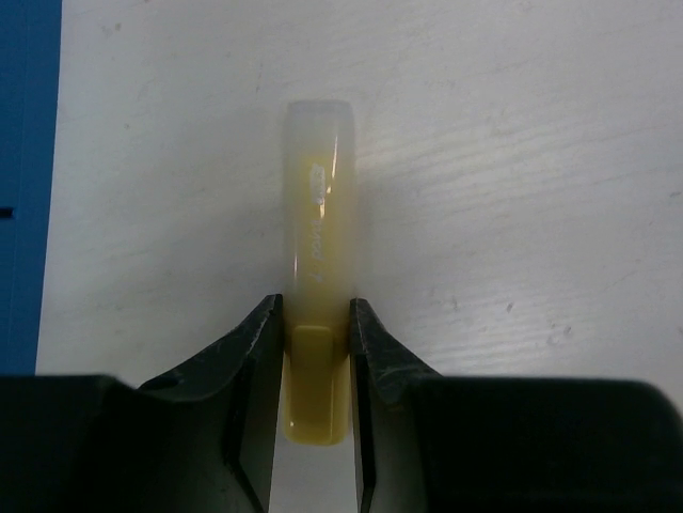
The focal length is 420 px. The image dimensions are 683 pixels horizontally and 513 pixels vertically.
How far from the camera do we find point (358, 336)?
10.6 centimetres

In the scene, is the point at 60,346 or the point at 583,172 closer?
the point at 583,172

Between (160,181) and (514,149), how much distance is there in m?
0.125

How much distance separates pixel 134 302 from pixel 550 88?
16.5 cm

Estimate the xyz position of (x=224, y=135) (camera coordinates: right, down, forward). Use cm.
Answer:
(-3.9, -4.4, 14.8)

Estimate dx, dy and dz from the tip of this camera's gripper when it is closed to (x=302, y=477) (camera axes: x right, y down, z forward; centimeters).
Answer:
(-0.7, 6.6, 1.1)

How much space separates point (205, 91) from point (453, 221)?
0.098 m

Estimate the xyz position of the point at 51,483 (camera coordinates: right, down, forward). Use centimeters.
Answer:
(-2.2, 1.7, 3.2)

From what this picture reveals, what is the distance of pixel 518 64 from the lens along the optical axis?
0.450ft

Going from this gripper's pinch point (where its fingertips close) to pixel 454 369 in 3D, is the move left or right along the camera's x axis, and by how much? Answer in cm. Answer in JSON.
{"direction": "right", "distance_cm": 4.9}

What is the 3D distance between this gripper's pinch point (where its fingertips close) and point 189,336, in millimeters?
51

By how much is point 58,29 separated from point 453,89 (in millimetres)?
140

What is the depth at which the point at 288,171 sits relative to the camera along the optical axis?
143mm

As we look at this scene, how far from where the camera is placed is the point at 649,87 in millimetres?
135

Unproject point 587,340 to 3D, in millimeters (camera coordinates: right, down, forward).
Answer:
(89, 28, 145)

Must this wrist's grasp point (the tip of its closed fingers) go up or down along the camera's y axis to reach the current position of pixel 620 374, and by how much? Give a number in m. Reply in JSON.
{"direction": "down", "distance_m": 0.023}

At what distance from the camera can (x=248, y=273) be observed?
153 millimetres

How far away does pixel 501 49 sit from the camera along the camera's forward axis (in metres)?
0.137

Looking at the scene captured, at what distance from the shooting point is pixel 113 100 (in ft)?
0.491

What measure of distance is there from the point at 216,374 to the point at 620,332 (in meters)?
0.138

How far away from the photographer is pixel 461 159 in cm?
14.2

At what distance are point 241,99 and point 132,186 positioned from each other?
0.051 metres

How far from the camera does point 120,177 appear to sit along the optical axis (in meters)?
0.153

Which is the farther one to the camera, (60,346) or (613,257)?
(60,346)
